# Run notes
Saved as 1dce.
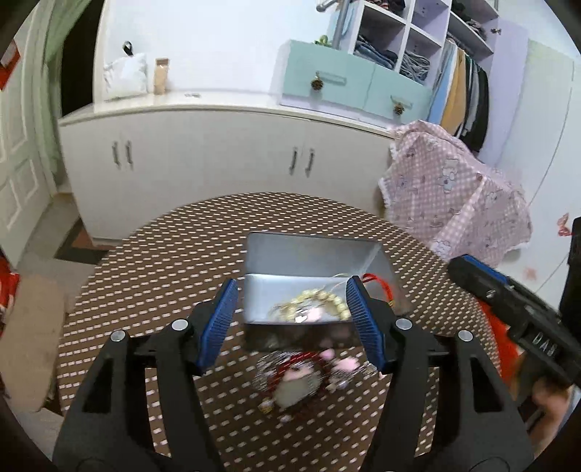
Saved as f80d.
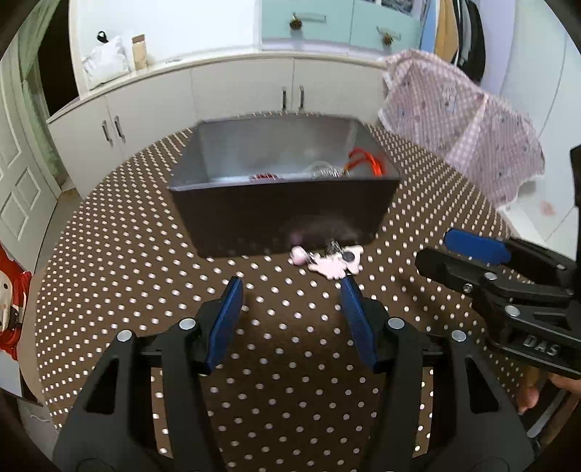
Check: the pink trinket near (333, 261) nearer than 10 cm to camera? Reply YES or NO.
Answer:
NO
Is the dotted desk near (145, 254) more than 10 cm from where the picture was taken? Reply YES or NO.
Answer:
YES
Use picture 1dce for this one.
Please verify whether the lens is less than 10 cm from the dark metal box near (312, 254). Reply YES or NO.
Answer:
NO
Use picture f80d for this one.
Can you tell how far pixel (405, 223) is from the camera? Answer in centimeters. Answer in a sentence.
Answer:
The estimated depth of pixel (405, 223) from the camera is 19.0 cm.
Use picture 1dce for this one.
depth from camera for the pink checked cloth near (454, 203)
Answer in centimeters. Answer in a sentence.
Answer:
The pink checked cloth near (454, 203) lies at roughly 63.6 cm from the camera.
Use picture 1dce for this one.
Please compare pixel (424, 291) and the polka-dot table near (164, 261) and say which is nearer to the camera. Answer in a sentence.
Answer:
Looking at pixel (424, 291) and the polka-dot table near (164, 261), the camera sits closer to the polka-dot table near (164, 261).
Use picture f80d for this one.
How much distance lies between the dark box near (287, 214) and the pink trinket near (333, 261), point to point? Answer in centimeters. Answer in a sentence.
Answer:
The actual distance between the dark box near (287, 214) and the pink trinket near (333, 261) is close to 4.8 cm.
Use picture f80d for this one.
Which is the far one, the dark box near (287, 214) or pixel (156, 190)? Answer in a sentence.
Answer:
In terms of distance to the camera, between the dark box near (287, 214) and pixel (156, 190) the larger belongs to pixel (156, 190).
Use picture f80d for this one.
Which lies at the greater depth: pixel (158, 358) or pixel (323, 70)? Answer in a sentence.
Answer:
Depth comparison of pixel (158, 358) and pixel (323, 70): the farther is pixel (323, 70).
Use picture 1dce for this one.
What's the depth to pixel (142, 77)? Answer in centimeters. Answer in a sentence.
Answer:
Pixel (142, 77) has a depth from the camera of 77.9 cm.
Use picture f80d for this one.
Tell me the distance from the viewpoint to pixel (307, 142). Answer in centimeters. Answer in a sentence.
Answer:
The camera sees pixel (307, 142) at a depth of 19.4 cm.
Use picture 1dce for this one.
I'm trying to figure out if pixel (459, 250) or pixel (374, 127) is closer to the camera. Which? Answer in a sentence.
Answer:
Comparing pixel (459, 250) with pixel (374, 127), the nearer to the camera is pixel (459, 250).
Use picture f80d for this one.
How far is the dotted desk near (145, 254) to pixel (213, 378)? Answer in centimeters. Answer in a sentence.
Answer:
The real-world distance between the dotted desk near (145, 254) and pixel (213, 378) is approximately 11.2 cm.
